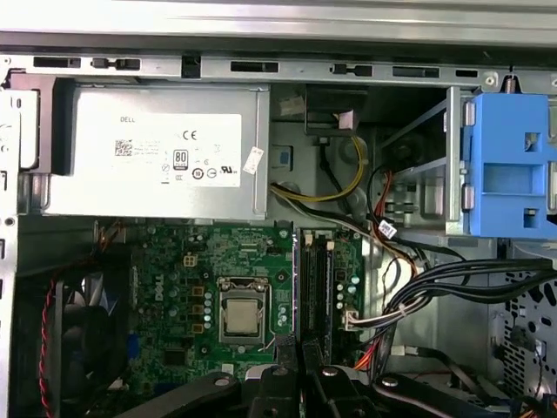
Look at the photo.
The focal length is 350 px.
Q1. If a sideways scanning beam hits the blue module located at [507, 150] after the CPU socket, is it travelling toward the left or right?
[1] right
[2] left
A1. [1]

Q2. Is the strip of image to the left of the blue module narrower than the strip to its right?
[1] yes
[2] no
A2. [2]

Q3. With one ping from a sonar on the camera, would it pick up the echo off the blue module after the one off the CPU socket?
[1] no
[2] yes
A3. [1]

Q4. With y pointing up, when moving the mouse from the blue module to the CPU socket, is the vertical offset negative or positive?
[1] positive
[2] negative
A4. [2]

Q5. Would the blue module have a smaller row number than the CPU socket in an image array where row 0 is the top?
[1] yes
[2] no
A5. [1]

